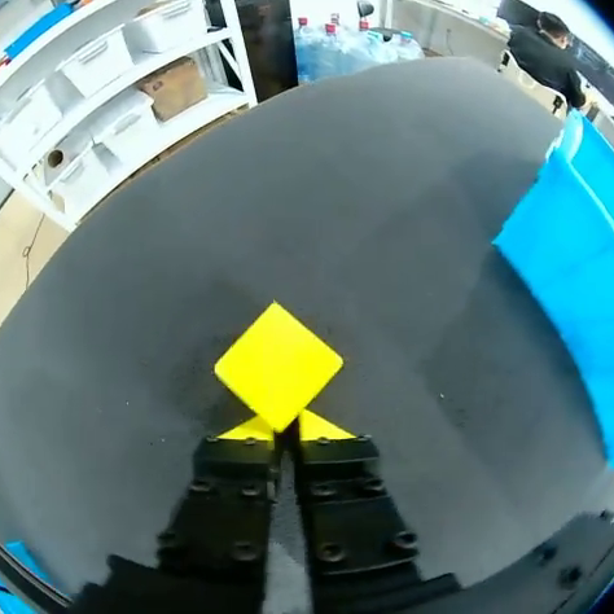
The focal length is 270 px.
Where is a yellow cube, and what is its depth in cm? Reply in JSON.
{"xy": [277, 367], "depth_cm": 10.1}
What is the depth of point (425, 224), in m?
0.13
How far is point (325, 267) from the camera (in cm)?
12.6
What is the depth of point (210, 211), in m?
0.14
